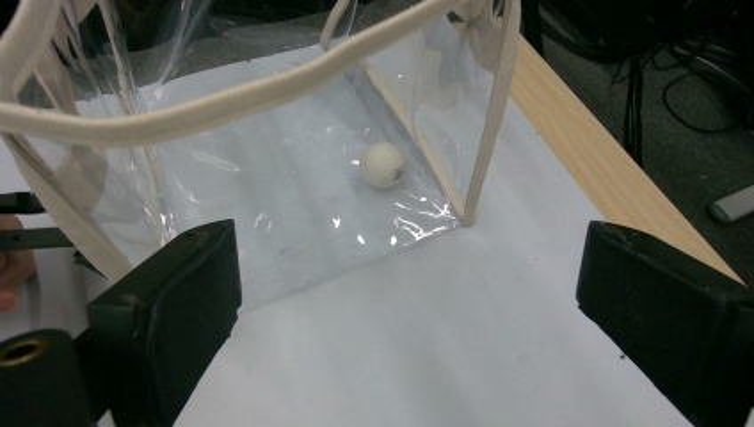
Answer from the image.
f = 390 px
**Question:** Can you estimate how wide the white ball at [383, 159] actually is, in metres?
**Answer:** Roughly 0.042 m.

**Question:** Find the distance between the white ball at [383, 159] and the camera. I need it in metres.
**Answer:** Estimated at 0.370 m.

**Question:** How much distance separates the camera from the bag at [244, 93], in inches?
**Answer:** About 4.6 in.

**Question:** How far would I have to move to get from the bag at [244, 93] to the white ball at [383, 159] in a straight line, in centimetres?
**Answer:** Around 25.7 cm.

